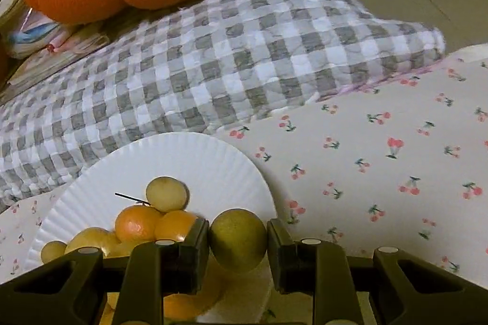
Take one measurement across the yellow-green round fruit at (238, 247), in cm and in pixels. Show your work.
Actual size ≈ 2.6 cm
Opposite edges: (236, 208), (240, 273)
Size in the image = √((240 − 236)² + (273 − 208)²) = 65 px
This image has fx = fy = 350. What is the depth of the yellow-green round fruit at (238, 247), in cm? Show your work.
Distance from the camera = focal length × actual size / size in the image = 350 × 2.6 / 65 = 14.0 cm
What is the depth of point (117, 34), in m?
0.417
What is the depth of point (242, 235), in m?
0.131
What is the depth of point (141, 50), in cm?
34.8
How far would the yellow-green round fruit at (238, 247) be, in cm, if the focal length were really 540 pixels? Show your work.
Distance from the camera = focal length × actual size / size in the image = 540 × 2.6 / 65 = 21.6 cm
